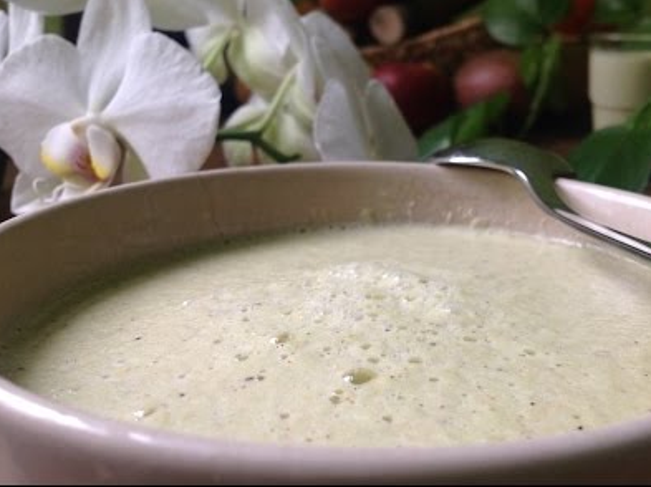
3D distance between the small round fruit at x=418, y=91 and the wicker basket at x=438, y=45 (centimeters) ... 14.8
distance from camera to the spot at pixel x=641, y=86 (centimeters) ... 136.0
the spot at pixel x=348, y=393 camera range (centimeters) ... 78.1
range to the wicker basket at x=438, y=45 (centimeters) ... 151.4
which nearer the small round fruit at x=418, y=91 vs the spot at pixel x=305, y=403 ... spot at pixel x=305, y=403
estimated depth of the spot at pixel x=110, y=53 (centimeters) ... 98.1
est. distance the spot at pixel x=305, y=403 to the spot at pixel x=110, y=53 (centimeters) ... 32.9
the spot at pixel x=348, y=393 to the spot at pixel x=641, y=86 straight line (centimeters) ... 67.1
